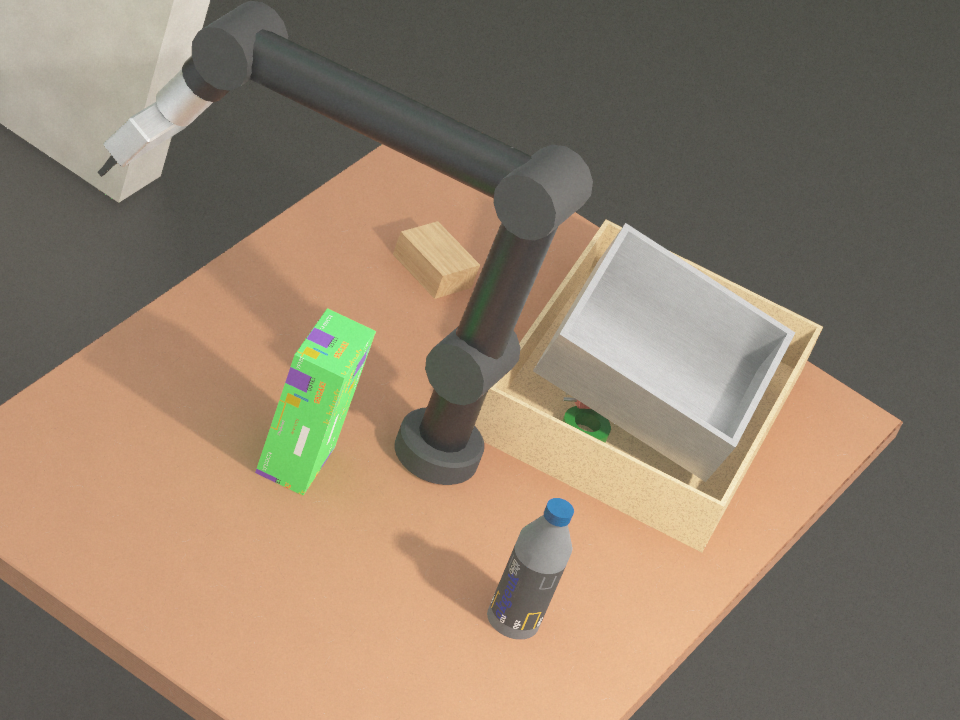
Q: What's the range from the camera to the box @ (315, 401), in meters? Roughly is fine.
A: around 3.3 m
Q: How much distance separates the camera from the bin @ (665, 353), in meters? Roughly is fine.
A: around 3.6 m
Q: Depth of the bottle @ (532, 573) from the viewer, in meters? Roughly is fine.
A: around 3.2 m
